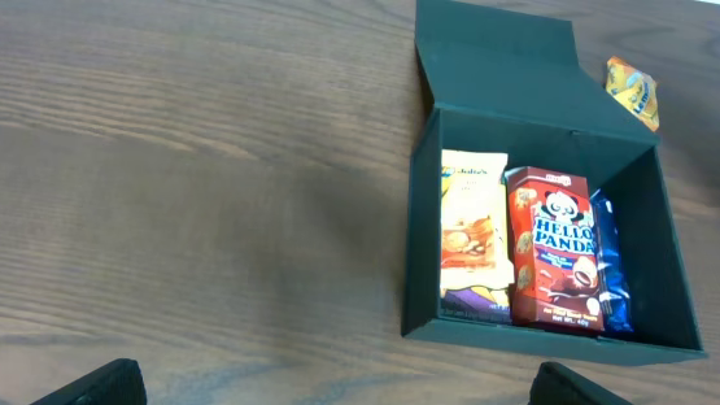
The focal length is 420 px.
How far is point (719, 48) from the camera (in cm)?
53.8
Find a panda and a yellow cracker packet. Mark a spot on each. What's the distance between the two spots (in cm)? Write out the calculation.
Panda: at (559, 208), depth ≈ 36.1 cm
Yellow cracker packet: at (632, 86), depth ≈ 46.1 cm
Difference across the image ≈ 19.6 cm
Depth difference = 46.1 − 36.1 = 10.0 cm
Straight-line distance = √(difference across the image² + depth difference²) = √(19.6² + 10.0²) = 22.0 cm
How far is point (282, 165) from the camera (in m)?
0.405
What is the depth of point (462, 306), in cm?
33.4
